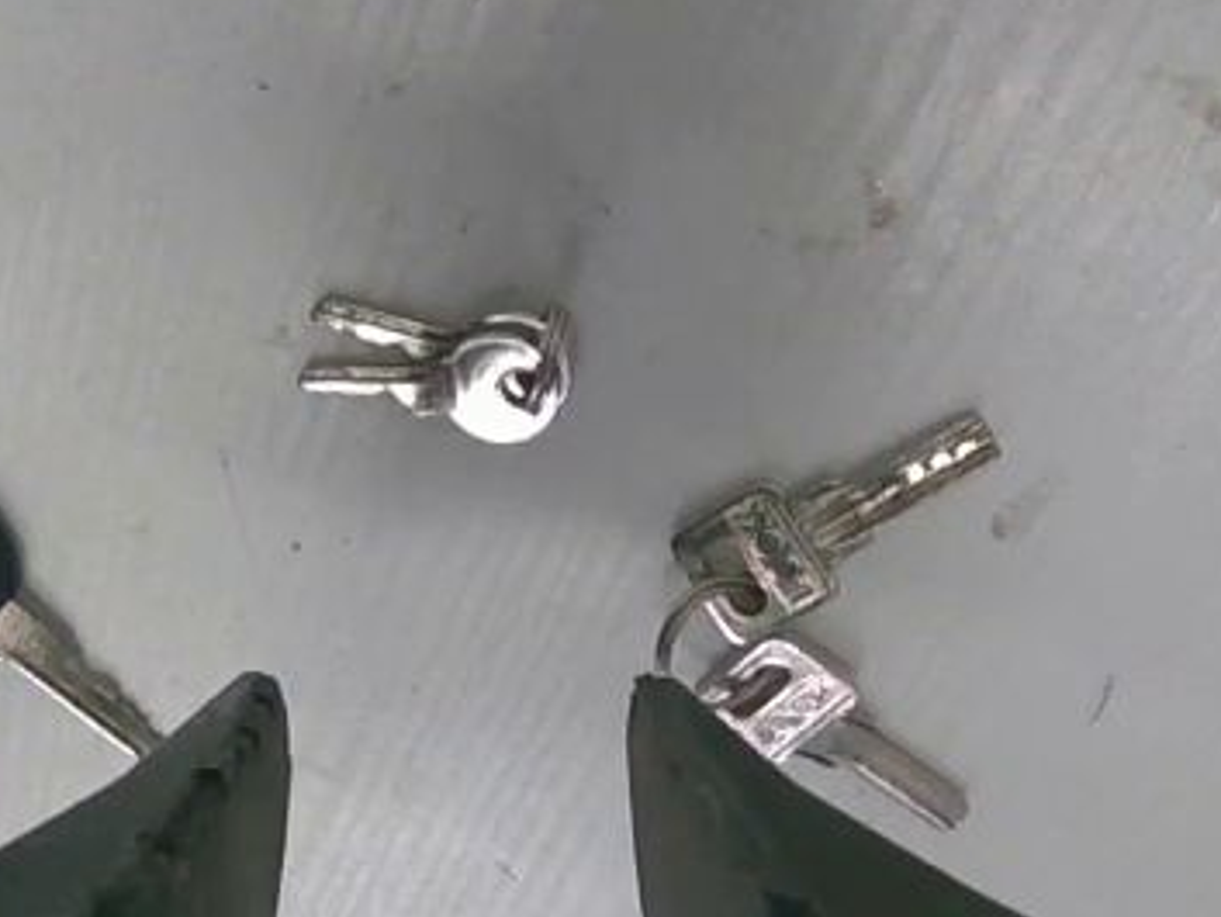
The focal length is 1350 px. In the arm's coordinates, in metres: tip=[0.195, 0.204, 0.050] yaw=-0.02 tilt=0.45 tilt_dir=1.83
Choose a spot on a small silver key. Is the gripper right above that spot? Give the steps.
Small silver key: at (786, 697)
Spot straight below the gripper: (494, 570)
Error right in the image ≈ 0.039 m
Error up in the image ≈ -0.014 m
Image right, in the arm's axes = (cos(yaw), sin(yaw)) = (cos(-0.02), sin(-0.02)) = (1.000, -0.020)
Image up, in the arm's axes = (-sin(yaw), cos(yaw)) = (0.020, 1.000)
Move = error right × image right + error up × image up = 0.039 × (1.000, -0.020) + (-0.014) × (0.020, 1.000) = (0.039, -0.015) m
New position = tip + move = (0.195, 0.204) + (0.039, -0.015) = (0.234, 0.189) m
Distance to move = √(0.039² + (-0.015)²) = 0.042 m
Lined up (within 0.02 m)? 0.042 ≥ 0.02, so no
